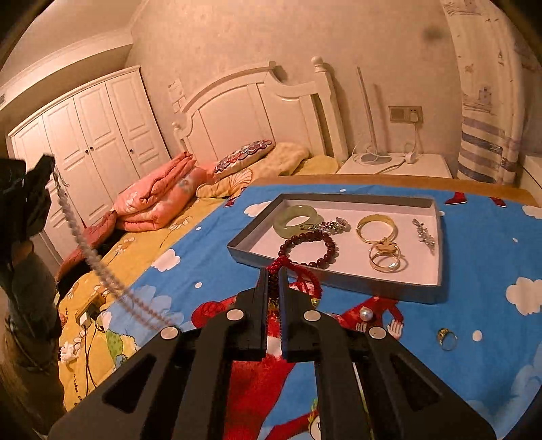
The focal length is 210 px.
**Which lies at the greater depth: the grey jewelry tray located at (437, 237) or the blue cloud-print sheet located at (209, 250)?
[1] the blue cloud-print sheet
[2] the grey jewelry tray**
[1] the blue cloud-print sheet

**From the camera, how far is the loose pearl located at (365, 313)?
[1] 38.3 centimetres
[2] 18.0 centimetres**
[2] 18.0 centimetres

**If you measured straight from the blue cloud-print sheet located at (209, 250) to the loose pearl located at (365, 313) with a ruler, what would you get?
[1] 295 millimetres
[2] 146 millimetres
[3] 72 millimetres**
[1] 295 millimetres

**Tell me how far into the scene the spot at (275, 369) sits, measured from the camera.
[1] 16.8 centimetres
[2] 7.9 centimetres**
[1] 16.8 centimetres

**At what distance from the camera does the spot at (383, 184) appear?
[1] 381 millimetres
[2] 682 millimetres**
[1] 381 millimetres

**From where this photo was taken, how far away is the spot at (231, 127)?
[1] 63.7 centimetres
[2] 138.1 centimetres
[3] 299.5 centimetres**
[2] 138.1 centimetres

